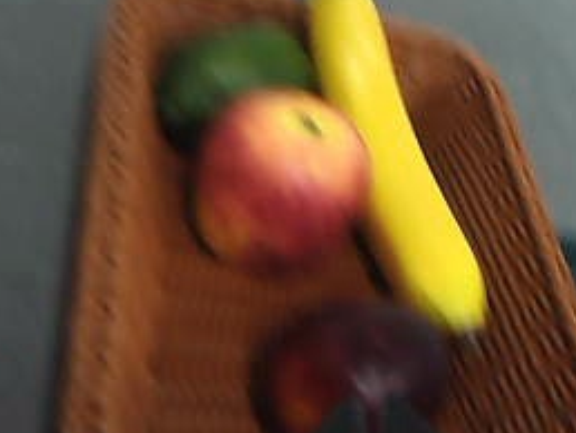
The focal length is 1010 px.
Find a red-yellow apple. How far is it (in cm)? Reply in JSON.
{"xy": [284, 170], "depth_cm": 37.9}
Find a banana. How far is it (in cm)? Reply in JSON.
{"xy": [414, 233], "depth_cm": 42.1}
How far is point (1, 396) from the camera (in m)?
0.346
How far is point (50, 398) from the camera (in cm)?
35.3
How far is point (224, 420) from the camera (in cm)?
36.2
